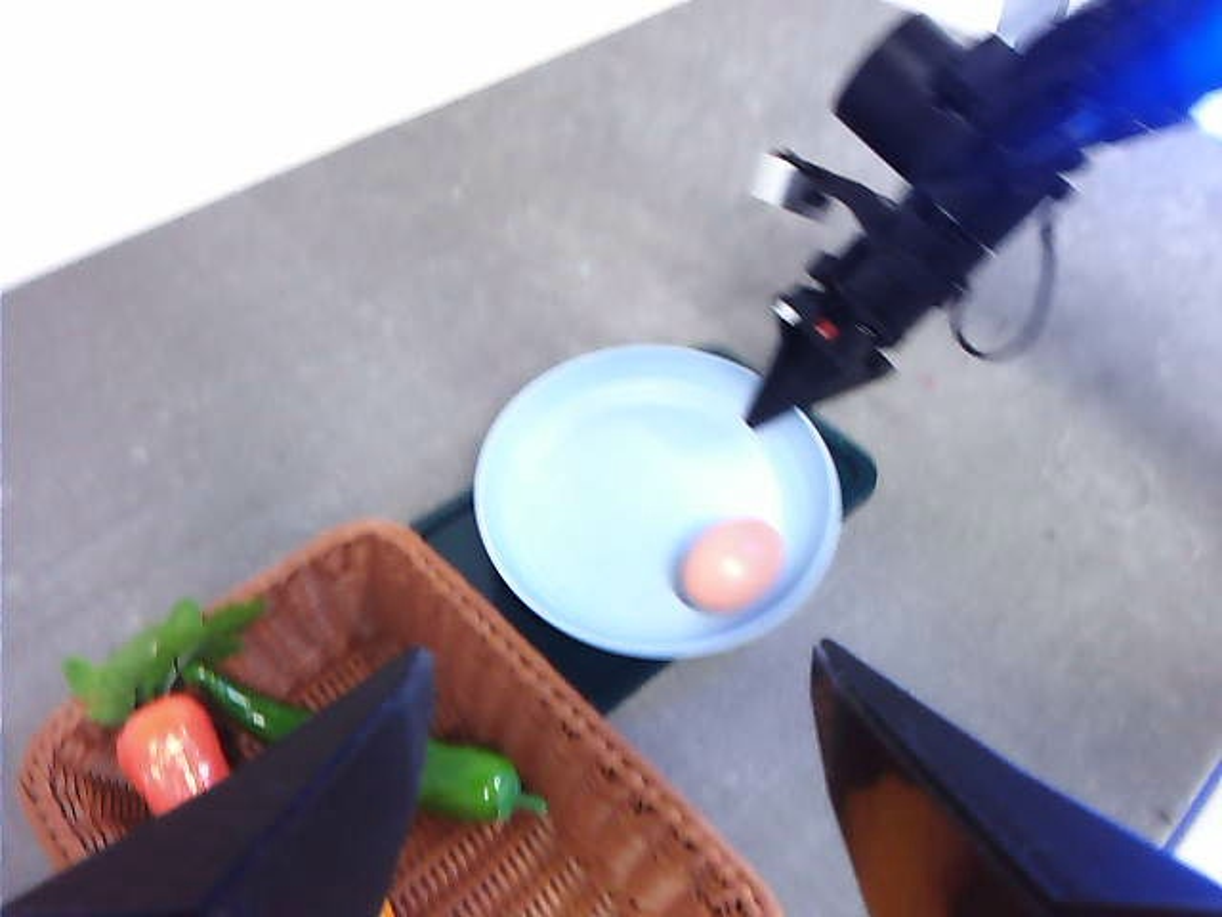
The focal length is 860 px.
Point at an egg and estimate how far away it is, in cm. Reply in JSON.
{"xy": [732, 564], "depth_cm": 48.1}
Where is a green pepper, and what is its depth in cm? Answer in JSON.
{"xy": [472, 784], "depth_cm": 38.2}
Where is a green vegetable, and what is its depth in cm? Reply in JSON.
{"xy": [138, 673], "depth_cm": 38.7}
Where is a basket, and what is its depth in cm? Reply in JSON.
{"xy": [367, 593], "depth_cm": 45.8}
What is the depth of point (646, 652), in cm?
44.9
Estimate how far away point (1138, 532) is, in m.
0.533
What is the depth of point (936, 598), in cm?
50.0
